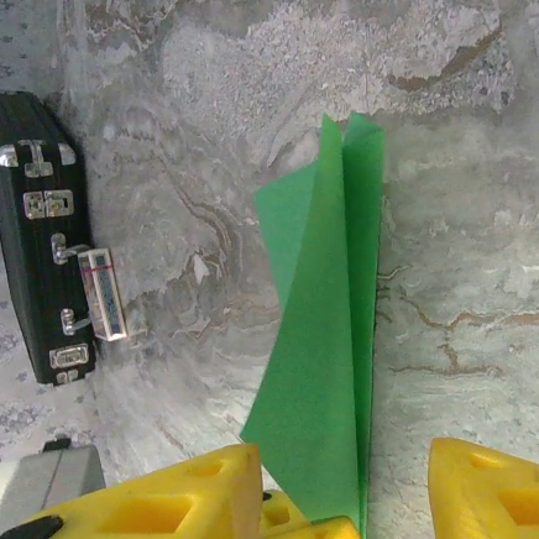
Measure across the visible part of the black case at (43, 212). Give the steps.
Physical span ≈ 33.7 cm
Endpoints: (21, 93), (75, 378)
Span in pixels = sqrt((75 - 21)^2 + (378 - 93)^2) = 290 px
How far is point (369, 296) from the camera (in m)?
0.18
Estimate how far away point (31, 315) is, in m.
0.51
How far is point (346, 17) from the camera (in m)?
0.16
